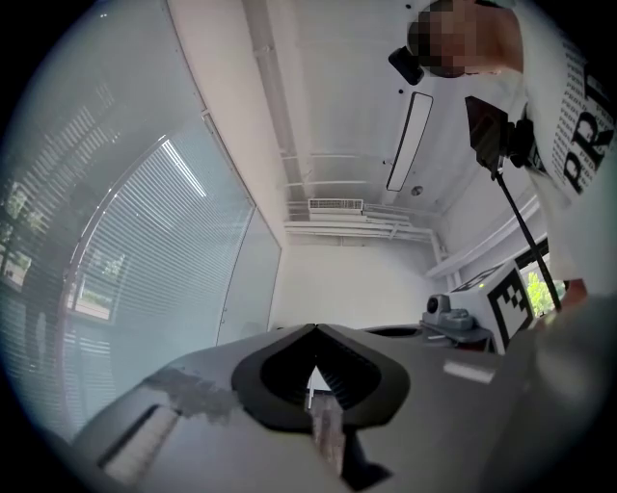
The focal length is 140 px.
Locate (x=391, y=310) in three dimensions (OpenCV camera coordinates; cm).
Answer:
(147.9, 114.6, 233.1)

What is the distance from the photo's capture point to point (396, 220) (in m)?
2.567

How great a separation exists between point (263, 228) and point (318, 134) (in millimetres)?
1653

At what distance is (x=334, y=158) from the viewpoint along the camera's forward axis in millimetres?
2192

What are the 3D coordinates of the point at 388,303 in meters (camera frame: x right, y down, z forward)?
(1.442, 1.033, 2.394)

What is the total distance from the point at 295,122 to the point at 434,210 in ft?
10.373

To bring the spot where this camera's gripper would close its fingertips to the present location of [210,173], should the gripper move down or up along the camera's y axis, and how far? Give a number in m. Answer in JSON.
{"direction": "up", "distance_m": 0.664}

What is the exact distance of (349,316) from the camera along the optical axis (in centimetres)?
233.7

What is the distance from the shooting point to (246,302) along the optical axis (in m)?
1.589

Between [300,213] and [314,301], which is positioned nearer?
[314,301]

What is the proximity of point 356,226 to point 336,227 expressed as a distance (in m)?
0.365

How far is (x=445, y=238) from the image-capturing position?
7.720 ft

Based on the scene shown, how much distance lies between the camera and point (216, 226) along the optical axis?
44.19 inches

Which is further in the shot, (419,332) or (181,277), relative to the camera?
(181,277)

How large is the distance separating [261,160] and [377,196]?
228.3 centimetres

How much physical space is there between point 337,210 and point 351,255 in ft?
3.211

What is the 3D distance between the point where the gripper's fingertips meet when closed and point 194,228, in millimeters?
1173

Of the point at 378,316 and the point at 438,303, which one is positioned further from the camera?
the point at 378,316

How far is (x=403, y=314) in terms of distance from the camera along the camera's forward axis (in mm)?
2279

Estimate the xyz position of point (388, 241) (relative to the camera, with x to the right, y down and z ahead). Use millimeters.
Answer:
(1770, -152, 3053)

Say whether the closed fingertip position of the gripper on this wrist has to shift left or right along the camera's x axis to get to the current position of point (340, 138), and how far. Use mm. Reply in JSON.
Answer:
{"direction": "right", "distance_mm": 450}

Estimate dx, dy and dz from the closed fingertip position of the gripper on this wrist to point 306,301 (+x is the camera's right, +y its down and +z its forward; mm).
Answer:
(-89, 907, 2376)

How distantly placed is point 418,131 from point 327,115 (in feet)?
4.064

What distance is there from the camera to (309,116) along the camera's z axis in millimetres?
1638

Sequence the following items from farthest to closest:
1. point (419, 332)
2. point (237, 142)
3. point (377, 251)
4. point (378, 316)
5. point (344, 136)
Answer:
1. point (377, 251)
2. point (378, 316)
3. point (344, 136)
4. point (237, 142)
5. point (419, 332)

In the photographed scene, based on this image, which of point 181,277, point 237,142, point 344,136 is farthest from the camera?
point 344,136

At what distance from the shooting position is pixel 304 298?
251.1 cm
